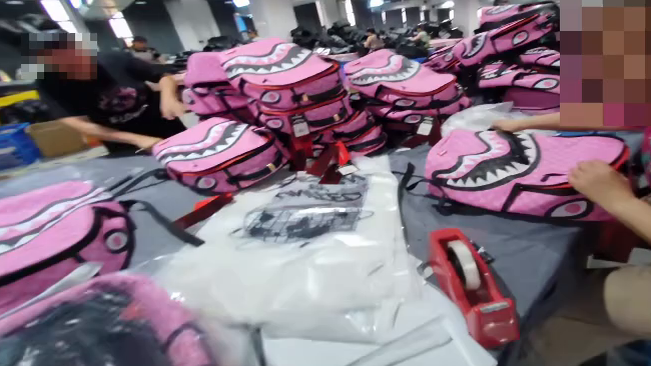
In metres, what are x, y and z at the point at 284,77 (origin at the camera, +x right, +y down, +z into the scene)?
(-0.142, -0.478, 1.035)

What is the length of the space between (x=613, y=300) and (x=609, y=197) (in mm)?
293

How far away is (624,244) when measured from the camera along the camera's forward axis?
653 millimetres

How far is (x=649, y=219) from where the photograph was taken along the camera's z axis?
0.479 m

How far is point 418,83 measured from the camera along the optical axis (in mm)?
1129

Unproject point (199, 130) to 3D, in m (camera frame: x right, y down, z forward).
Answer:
(-0.486, -0.288, 1.314)

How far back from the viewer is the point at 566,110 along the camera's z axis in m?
0.783

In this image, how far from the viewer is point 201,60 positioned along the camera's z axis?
4.160 feet

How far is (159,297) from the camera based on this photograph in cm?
63.9

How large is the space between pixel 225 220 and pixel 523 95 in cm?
148.0

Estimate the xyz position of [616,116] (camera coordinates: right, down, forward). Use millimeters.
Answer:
(720, -209, 639)

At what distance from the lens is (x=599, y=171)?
1.759 feet

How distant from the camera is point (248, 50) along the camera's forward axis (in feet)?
3.786

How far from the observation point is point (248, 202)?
101.0 cm

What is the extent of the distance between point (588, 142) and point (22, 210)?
1496 mm

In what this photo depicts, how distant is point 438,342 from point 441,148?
1.822 feet
